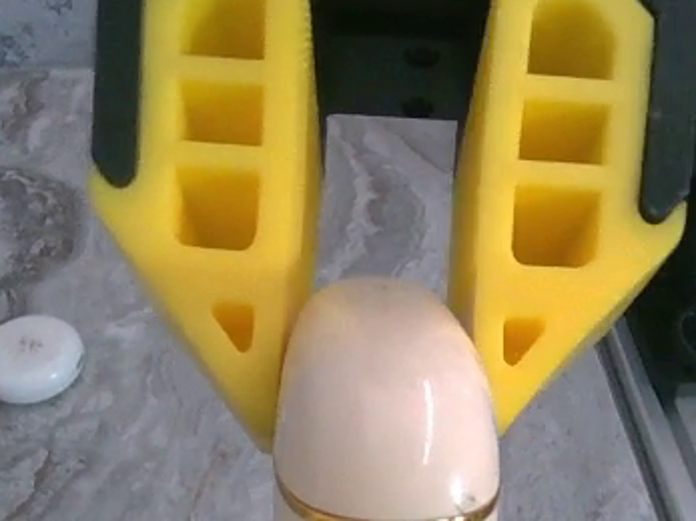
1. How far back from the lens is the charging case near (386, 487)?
About 6.7 centimetres from the camera.
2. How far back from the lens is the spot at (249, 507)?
About 33.7 centimetres from the camera.
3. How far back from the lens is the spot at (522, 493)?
About 34.2 centimetres from the camera.
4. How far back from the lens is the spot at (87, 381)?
About 39.0 centimetres from the camera.
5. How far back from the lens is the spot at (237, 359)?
About 9.4 centimetres from the camera.
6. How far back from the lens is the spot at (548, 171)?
About 9.7 centimetres from the camera.
